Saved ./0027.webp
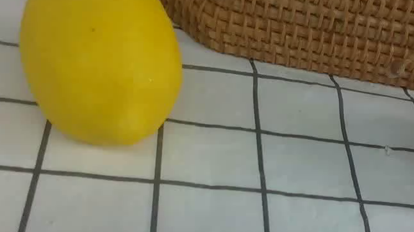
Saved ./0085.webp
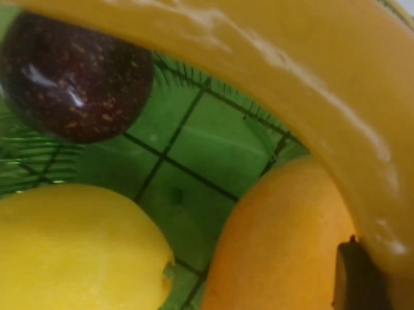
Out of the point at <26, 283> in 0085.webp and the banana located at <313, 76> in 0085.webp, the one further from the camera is the point at <26, 283> in 0085.webp.
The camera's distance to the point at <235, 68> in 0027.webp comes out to 33 cm.
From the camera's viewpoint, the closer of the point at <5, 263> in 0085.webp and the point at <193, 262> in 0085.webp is the point at <5, 263> in 0085.webp.
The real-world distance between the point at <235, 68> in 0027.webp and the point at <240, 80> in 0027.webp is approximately 1 cm.
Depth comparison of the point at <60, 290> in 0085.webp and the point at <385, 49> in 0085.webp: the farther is the point at <60, 290> in 0085.webp.
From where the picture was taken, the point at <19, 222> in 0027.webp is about 23 cm away.
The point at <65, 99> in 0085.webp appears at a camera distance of 18 cm.
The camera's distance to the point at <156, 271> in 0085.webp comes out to 18 cm.
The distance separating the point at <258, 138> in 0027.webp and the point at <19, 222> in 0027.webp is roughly 12 cm.
